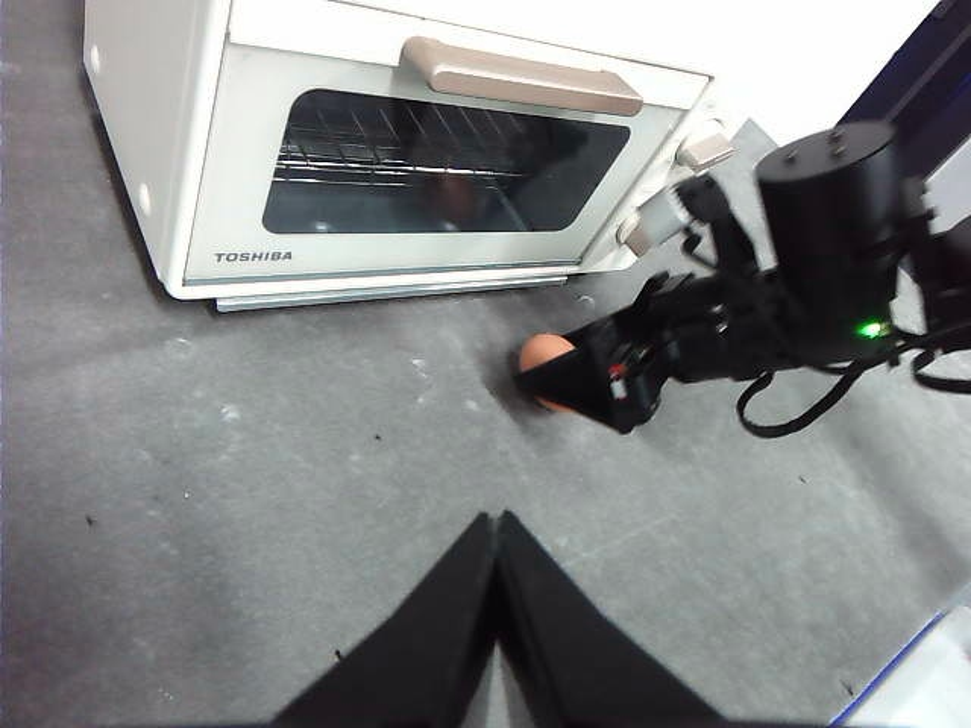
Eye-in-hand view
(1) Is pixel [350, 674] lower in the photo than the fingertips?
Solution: Yes.
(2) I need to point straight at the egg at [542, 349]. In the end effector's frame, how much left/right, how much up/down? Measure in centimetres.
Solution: 3.0 cm right, 8.2 cm down.
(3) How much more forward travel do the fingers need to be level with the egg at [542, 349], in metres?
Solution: Roughly 0.334 m.
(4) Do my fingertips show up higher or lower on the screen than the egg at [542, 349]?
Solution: Lower.
